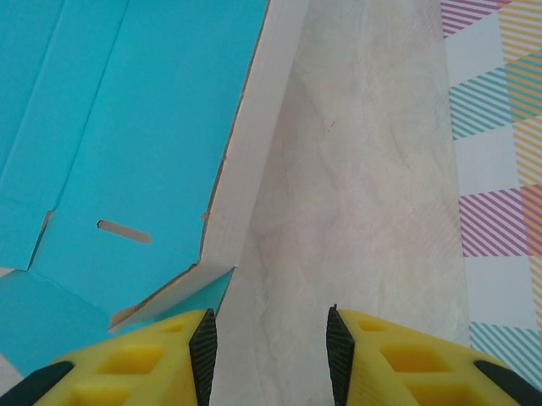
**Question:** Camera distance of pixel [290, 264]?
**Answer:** 11.8 inches

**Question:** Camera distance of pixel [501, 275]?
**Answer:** 16.8 inches

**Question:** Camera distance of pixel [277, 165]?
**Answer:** 12.1 inches

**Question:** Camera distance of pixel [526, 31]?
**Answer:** 17.3 inches

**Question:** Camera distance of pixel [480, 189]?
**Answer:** 18.2 inches

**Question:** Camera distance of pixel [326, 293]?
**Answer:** 12.5 inches

